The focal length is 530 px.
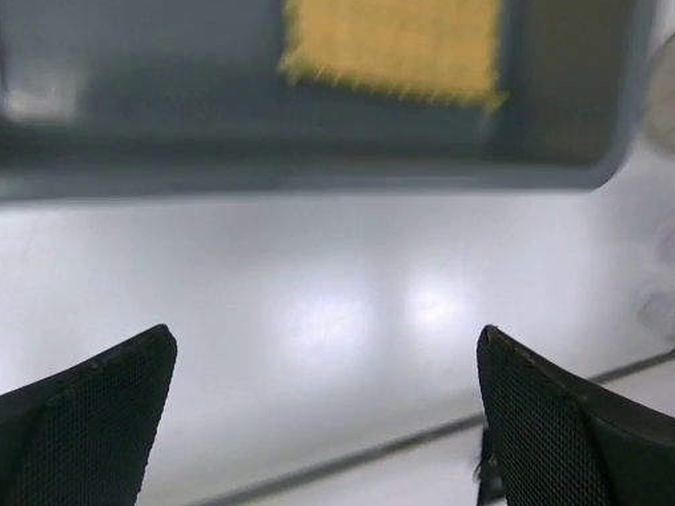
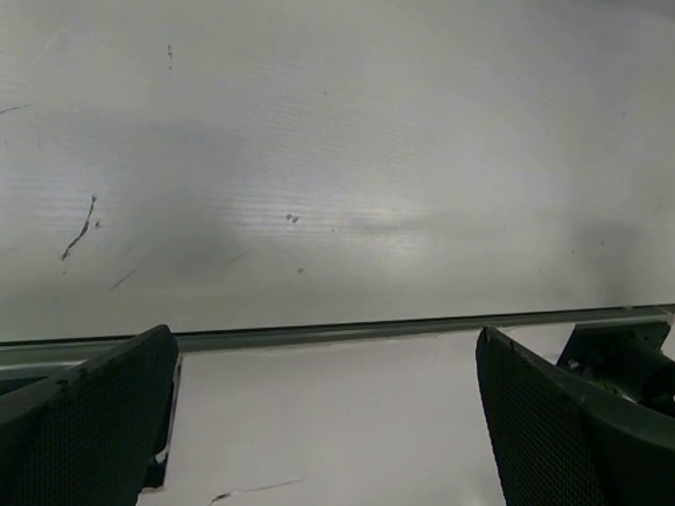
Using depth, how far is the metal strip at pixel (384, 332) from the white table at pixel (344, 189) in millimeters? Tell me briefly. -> 132 millimetres or so.
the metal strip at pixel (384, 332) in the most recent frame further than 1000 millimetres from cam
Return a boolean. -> false
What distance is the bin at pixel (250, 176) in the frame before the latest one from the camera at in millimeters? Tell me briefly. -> Roughly 310 millimetres from the viewpoint.
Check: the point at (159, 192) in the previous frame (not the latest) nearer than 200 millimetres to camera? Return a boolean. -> false
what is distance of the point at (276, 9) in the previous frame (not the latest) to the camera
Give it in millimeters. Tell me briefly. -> Looks like 427 millimetres.
